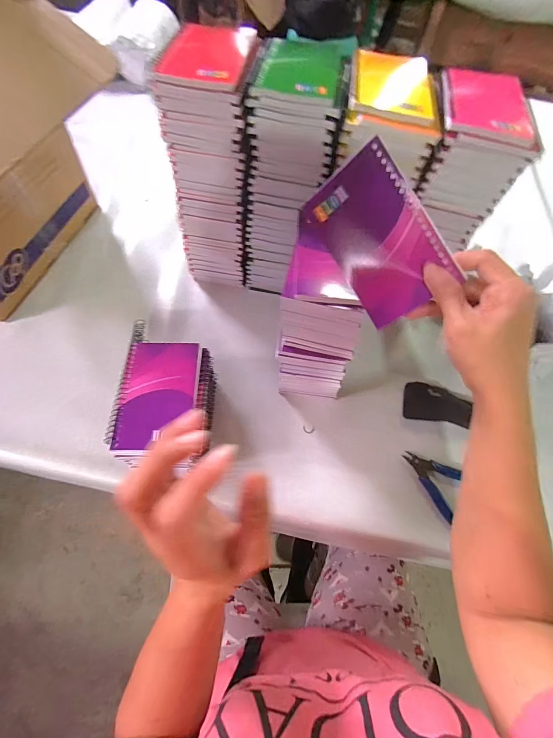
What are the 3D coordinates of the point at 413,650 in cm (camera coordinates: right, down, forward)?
(19.0, 38.9, 46.2)

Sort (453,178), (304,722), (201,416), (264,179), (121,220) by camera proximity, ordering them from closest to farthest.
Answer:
(201,416) < (304,722) < (453,178) < (264,179) < (121,220)

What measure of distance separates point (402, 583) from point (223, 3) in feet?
5.97

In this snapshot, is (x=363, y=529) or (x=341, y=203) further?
(x=363, y=529)

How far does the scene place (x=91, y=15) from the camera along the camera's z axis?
29.14 inches

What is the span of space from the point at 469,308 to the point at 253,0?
7.109ft

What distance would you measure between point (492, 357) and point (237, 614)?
1.554 ft

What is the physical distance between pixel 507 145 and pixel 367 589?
0.59 metres

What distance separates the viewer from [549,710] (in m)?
0.20

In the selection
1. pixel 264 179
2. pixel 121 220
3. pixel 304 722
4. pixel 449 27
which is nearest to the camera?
pixel 304 722

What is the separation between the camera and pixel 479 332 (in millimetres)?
248

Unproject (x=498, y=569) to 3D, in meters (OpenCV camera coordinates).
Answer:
(0.179, 0.162, 0.270)

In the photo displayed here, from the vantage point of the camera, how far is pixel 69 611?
3.236 ft

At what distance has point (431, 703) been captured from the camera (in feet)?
0.78

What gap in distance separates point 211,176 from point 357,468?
0.41m

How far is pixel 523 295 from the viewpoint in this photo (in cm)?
23.9

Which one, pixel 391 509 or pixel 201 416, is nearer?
pixel 201 416

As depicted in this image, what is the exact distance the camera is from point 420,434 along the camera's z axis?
18.26 inches

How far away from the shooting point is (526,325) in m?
0.25

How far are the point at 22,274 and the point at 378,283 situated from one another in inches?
19.84

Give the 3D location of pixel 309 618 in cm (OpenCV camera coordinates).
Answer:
(5.1, 38.1, 51.1)

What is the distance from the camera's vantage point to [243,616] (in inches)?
18.76

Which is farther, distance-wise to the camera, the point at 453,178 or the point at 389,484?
the point at 389,484
